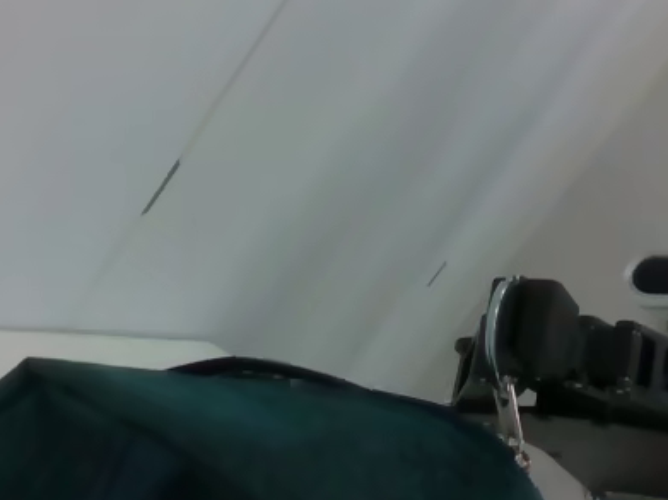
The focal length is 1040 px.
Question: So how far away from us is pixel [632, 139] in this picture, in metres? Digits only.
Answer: 1.625

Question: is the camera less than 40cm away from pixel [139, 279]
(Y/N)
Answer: N.

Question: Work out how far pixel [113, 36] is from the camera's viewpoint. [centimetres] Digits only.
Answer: 56.3

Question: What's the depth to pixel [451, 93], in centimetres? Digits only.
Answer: 100.9

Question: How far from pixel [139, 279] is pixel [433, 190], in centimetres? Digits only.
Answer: 47.2

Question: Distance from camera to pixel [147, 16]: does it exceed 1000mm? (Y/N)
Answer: N.

